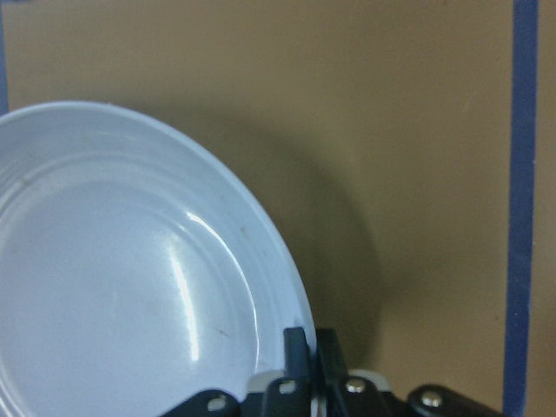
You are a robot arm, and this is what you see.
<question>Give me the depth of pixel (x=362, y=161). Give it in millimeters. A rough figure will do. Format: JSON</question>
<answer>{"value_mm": 175}</answer>
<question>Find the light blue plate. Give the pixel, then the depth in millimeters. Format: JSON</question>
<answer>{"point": [130, 287], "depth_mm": 181}</answer>
